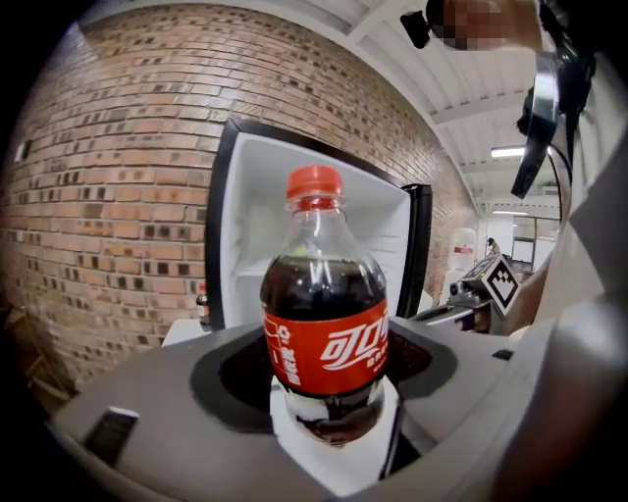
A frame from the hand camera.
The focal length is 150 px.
How far apart are the spot at pixel [429, 264] and the spot at pixel [244, 167] in real space, point to point (centimeters)? No need to be exact. Answer in a sentence.
Answer: The spot at pixel [244, 167] lies at a distance from the spot at pixel [429, 264] of about 167 cm.
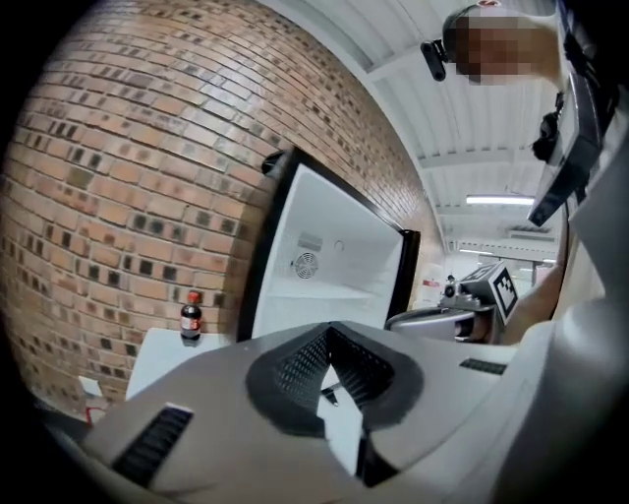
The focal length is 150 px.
How far apart are the spot at pixel [200, 295] and the spot at pixel [211, 281] in real space, point to point (centimeters)? No need to be exact. Answer in a sentence.
Answer: The spot at pixel [211, 281] lies at a distance from the spot at pixel [200, 295] of about 6 cm.
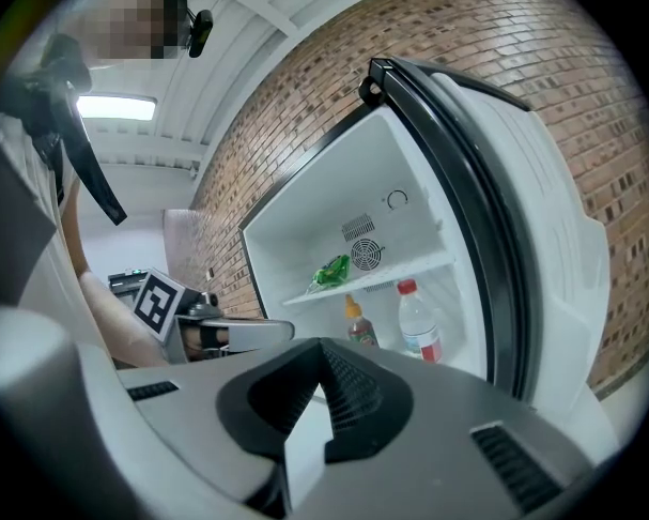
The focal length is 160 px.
How far apart are the spot at pixel [210, 183] and the spot at pixel [323, 249] in real space, point to point (centimeters)? No need to be exact. Answer in a sentence.
Answer: The spot at pixel [323, 249] lies at a distance from the spot at pixel [210, 183] of about 155 cm.
